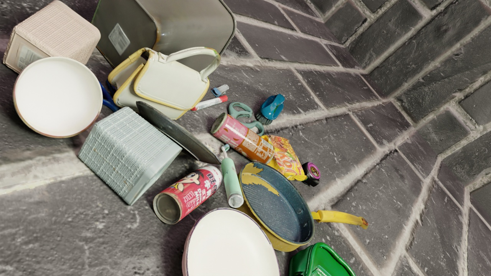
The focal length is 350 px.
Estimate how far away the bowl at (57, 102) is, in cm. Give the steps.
Edges: (12, 97), (102, 97)
Physical size across the view ≈ 13.0 cm
Size in the image = 102 − 12 = 90 px
Distance from the camera = focal length × physical size ÷ size in the image = 350 × 13.0 ÷ 90 = 50.6 cm
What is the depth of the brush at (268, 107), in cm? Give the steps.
Edges: (281, 94), (261, 122)
Physical size across the view ≈ 9.9 cm
Size in the image = √((281 − 261)² + (122 − 94)²) = 34 px
Distance from the camera = focal length × physical size ÷ size in the image = 350 × 9.9 ÷ 34 = 101.9 cm
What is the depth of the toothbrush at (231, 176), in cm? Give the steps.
Edges: (222, 146), (237, 208)
Physical size across the view ≈ 12.1 cm
Size in the image = √((237 − 222)² + (208 − 146)²) = 64 px
Distance from the camera = focal length × physical size ÷ size in the image = 350 × 12.1 ÷ 64 = 66.2 cm
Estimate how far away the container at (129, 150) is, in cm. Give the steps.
Edges: (94, 124), (157, 179)
Physical size across the view ≈ 12.6 cm
Size in the image = √((157 − 94)² + (179 − 124)²) = 84 px
Distance from the camera = focal length × physical size ÷ size in the image = 350 × 12.6 ÷ 84 = 52.5 cm
